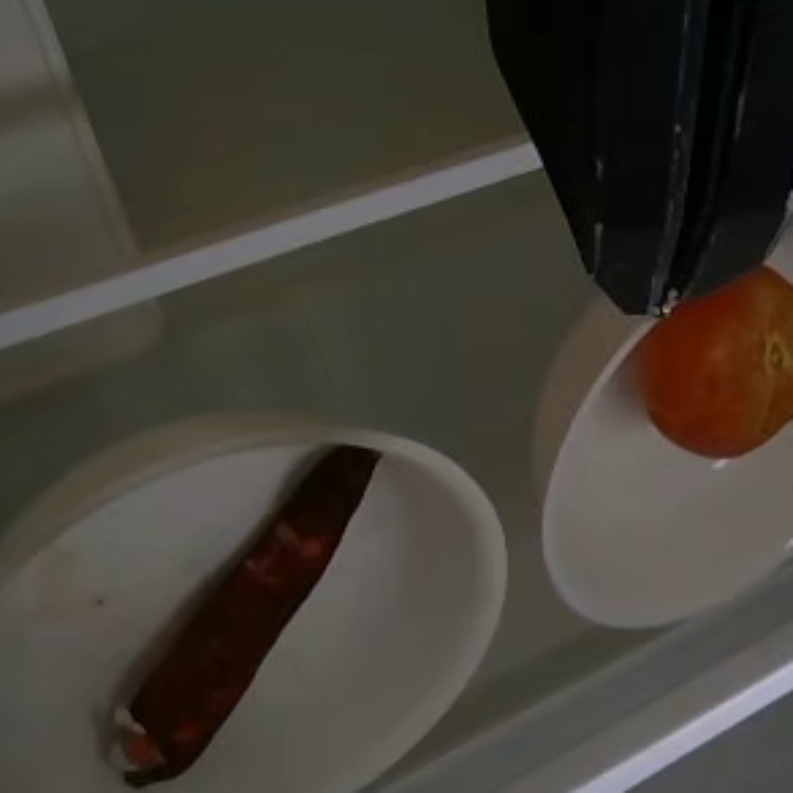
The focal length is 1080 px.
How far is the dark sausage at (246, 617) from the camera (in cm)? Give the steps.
Physical size ~ 12.1 cm
Edge pixels: (126, 775), (374, 451)
Size in the image = sqrt((374 - 126)**2 + (775 - 451)**2) = 408 px
Depth = focal length * physical size / size in the image = 1080 * 12.1 / 408 = 32.0 cm
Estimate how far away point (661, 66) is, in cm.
7.1
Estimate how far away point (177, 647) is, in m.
0.31
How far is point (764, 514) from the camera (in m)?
0.38
